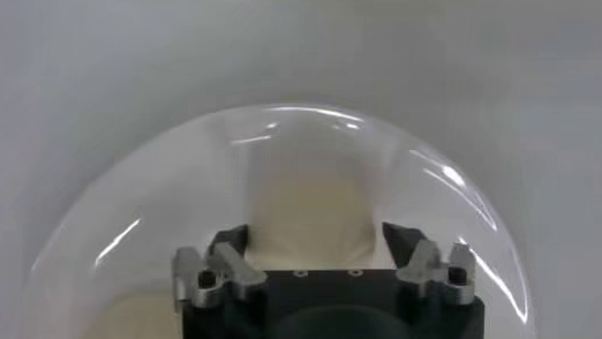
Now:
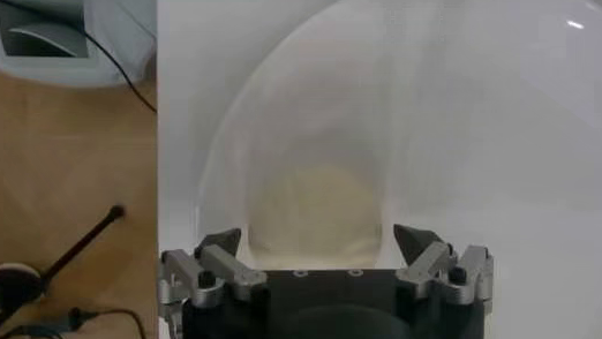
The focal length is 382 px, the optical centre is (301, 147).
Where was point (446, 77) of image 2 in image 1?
[282, 197]
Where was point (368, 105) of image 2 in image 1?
[203, 227]
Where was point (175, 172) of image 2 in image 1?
[3, 299]
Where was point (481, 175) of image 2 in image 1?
hidden
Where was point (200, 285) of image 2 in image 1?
on the gripper
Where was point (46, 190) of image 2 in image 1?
out of view
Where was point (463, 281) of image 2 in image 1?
on the gripper
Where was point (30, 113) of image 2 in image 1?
out of view
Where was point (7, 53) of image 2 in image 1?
out of view
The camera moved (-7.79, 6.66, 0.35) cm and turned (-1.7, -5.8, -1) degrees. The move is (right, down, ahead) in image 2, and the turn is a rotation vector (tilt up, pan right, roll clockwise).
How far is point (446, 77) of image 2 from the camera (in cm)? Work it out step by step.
Same point in image 1: (282, 197)
Lens distortion: small
Without the rotation = (282, 197) rotated by (1.7, 5.8, 1) degrees = (320, 186)
Parallax in x = 320 - 446 = -126 px
Pixels from centre = 320 - 301 = 19 px
Depth = (focal length · move right - pixels from centre · move ahead) / parallax = (382 · (-7.79) - 19 · 0.35) / (-126) = (-2975.78 - 6.65) / (-126) = -2982.43 / (-126) = 23.7 cm
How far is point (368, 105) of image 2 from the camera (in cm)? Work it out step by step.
Same point in image 1: (203, 227)
Lens distortion: small
Without the rotation = (203, 227) rotated by (1.7, 5.8, 1) degrees = (242, 212)
Parallax in x = 242 - 368 = -126 px
Pixels from centre = 242 - 301 = -59 px
Depth = (focal length · move right - pixels from centre · move ahead) / parallax = (382 · (-7.79) - (-59) · 0.35) / (-126) = (-2975.78 - (-20.65)) / (-126) = -2955.13 / (-126) = 23.5 cm
